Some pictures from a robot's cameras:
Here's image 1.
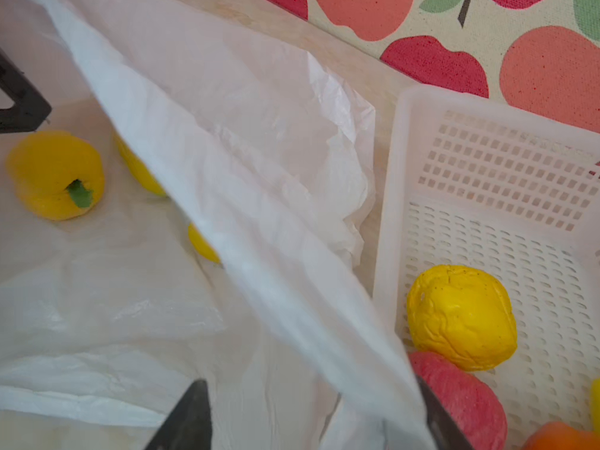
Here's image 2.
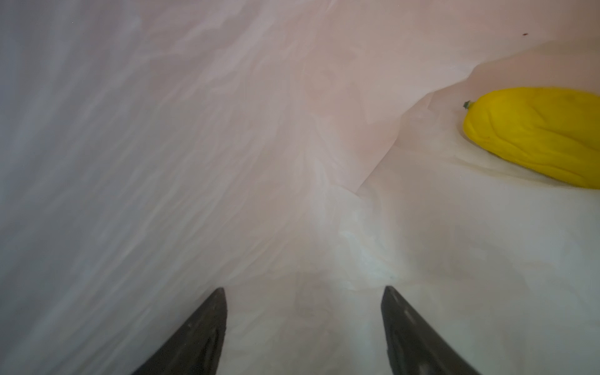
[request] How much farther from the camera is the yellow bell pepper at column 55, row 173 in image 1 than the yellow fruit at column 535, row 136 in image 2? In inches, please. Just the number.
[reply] 5.1
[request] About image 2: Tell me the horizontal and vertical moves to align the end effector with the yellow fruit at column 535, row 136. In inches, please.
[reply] 7.5 to the right, 1.6 up
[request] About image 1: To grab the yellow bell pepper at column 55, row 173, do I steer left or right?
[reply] left
